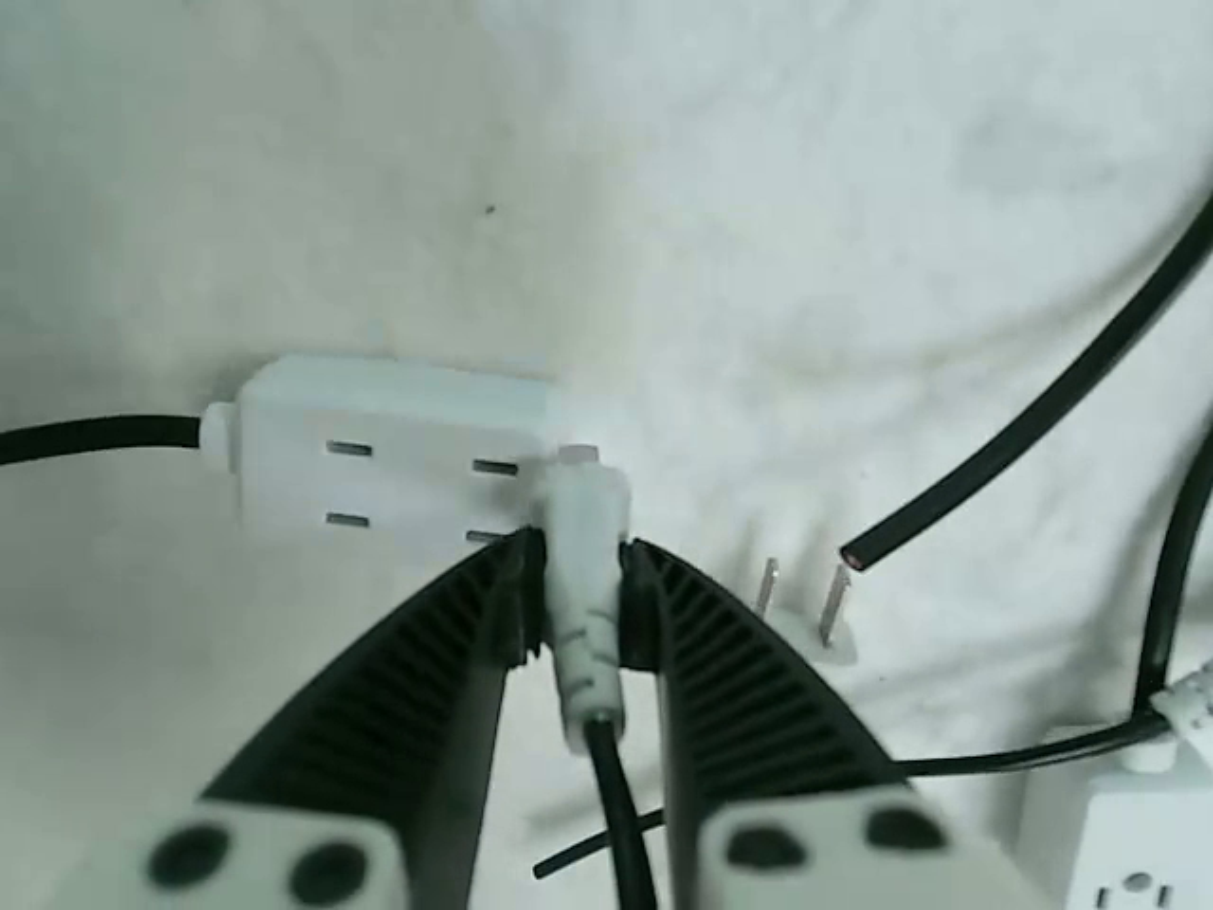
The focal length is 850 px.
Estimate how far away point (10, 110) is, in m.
0.131
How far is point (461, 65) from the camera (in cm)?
12.6
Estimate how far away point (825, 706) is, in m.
0.095
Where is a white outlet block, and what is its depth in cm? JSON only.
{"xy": [419, 454], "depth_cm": 14.5}
